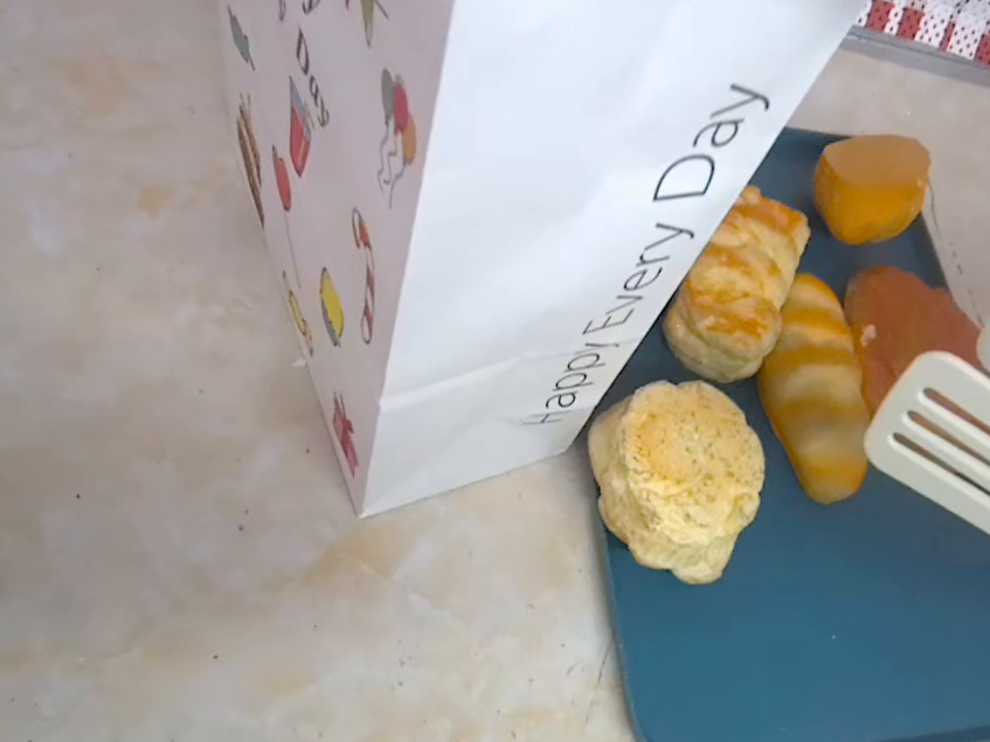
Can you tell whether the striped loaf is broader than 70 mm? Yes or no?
no
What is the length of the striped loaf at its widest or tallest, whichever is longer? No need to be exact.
127 mm
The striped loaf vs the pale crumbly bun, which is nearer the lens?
the pale crumbly bun
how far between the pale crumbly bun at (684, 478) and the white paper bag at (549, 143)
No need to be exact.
195 mm
